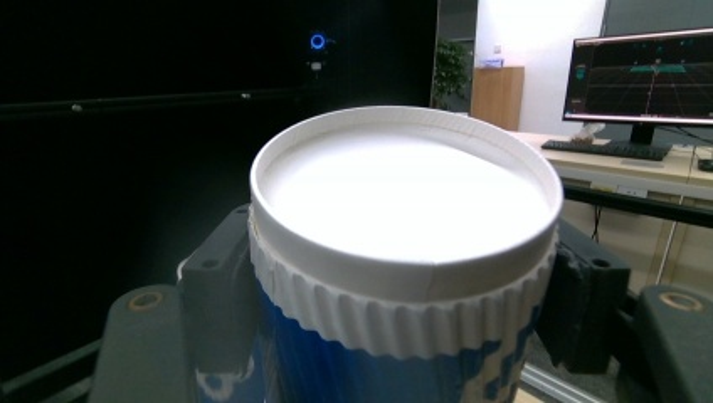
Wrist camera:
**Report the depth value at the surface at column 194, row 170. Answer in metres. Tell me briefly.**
In this image, the depth of the surface at column 194, row 170 is roughly 1.25 meters.

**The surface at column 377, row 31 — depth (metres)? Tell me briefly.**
Looking through the camera, the surface at column 377, row 31 is about 1.39 meters away.

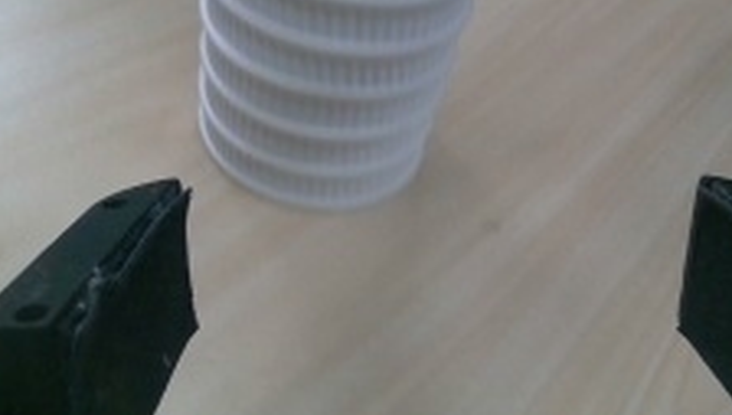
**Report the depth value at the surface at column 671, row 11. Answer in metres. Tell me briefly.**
In this image, the depth of the surface at column 671, row 11 is roughly 0.36 meters.

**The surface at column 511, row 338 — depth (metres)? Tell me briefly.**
Looking through the camera, the surface at column 511, row 338 is about 0.21 meters away.

